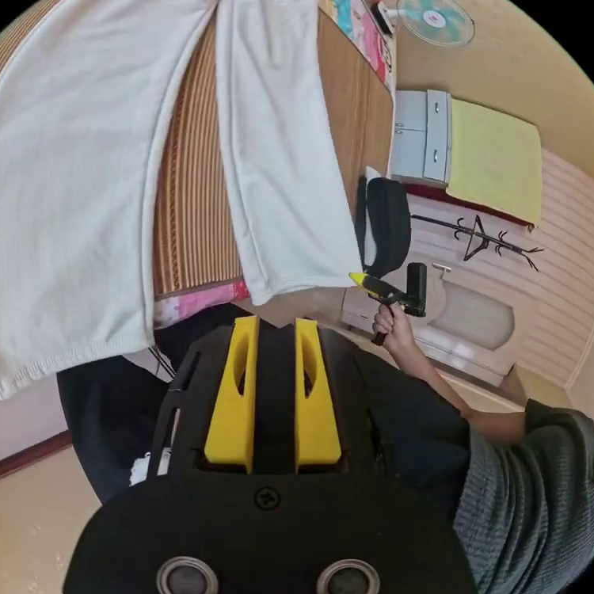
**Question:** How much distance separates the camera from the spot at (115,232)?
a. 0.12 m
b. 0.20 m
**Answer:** b

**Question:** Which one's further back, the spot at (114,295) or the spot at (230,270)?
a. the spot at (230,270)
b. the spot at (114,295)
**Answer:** a

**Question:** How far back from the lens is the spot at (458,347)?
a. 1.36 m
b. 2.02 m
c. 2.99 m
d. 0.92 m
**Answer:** b

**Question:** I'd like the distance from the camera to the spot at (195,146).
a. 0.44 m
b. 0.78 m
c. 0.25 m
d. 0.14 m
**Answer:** c

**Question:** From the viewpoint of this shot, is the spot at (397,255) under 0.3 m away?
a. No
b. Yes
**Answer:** a

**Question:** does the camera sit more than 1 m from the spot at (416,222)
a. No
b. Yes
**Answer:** b

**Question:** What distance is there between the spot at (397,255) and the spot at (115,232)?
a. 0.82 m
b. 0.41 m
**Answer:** a

